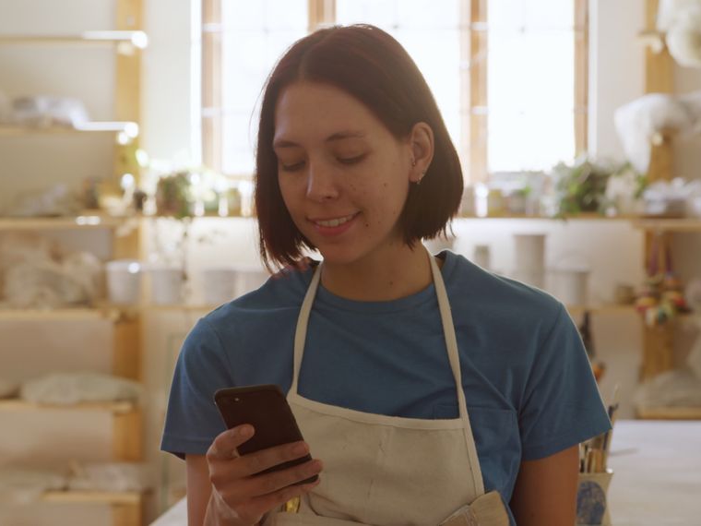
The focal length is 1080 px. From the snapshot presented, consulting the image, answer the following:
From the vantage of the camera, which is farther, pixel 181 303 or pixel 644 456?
pixel 181 303

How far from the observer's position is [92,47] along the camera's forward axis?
4.43m

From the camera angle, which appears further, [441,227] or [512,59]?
[512,59]

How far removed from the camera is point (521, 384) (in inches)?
46.3

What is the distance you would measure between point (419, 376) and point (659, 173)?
3203 millimetres

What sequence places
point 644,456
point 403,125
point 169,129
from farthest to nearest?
1. point 169,129
2. point 644,456
3. point 403,125

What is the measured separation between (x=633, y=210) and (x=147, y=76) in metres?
2.00

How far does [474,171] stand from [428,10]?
68 centimetres

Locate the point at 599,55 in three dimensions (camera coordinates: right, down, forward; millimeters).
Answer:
(983, -819, 4260)

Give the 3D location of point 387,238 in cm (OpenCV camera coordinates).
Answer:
(4, -3, 121)

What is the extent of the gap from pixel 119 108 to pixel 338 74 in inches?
133

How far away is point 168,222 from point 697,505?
2.88m

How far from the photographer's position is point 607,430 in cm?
120

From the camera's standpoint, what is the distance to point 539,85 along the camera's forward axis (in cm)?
442

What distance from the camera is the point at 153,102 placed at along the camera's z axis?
441 cm

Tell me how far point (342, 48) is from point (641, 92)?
337 centimetres

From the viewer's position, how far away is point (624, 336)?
428 centimetres

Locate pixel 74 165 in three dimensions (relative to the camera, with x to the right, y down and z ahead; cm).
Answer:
(-113, -40, 446)

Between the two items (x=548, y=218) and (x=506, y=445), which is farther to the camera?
(x=548, y=218)

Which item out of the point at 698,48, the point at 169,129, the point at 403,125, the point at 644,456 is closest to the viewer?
the point at 403,125

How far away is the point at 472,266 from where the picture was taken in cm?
127

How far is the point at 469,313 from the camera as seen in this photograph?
3.93 feet

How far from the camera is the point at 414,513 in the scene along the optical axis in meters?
1.15
